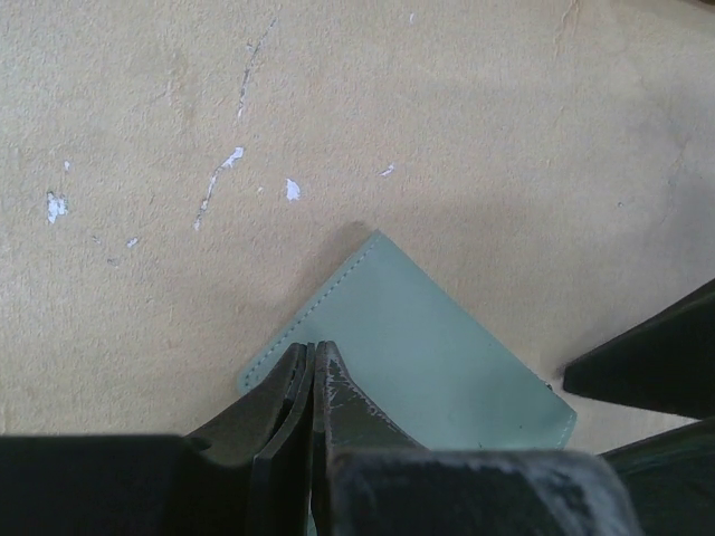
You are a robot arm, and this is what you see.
Operator: What's the distance to the point at [220, 104] from the camera position?
Robot: About 15.3 cm.
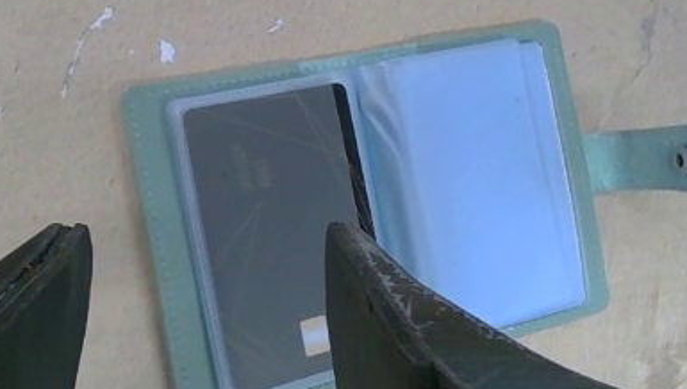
Operator: What's the distance to the point at [527, 54] from the camera position?
Robot: About 27.5 cm.
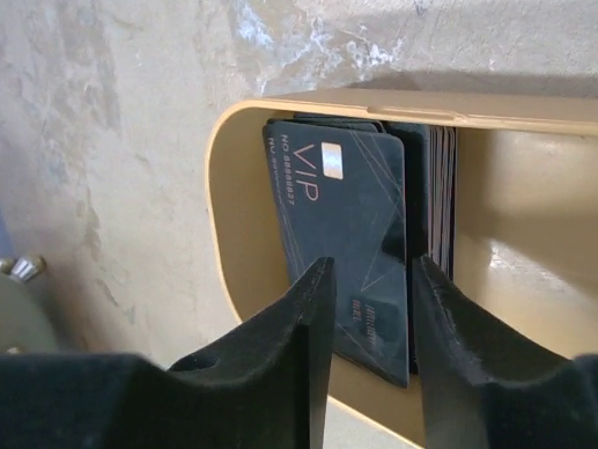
Operator: What's the distance to the point at [494, 306] from the camera position?
Robot: About 15.8 cm.
